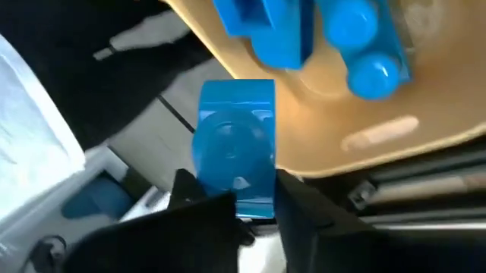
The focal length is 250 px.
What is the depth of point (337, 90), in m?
0.194
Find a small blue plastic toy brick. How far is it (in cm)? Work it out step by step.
Position in the image: (236, 164)
Edge pixels: (192, 149), (274, 149)
Apparent size = 274 − 192 = 82 px
True size ≈ 3.0 cm
Depth = focal length × true size ÷ apparent size = 250 × 3.0 ÷ 82 = 9.1 cm
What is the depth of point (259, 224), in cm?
41.0
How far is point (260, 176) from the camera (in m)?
0.092
